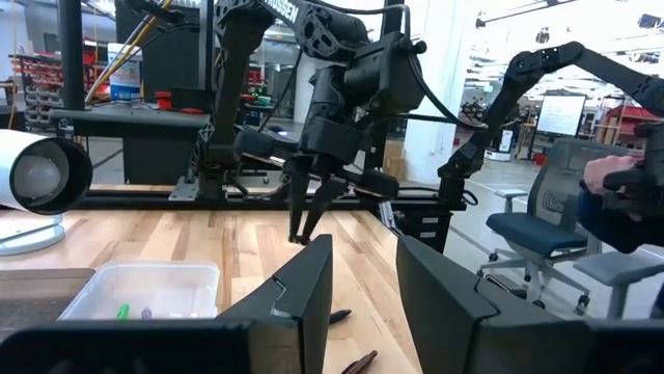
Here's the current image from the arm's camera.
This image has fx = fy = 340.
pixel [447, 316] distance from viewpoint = 6.9 cm
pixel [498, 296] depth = 6.6 cm
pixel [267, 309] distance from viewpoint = 6.1 cm
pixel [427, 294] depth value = 7.9 cm
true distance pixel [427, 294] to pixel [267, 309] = 3.9 cm
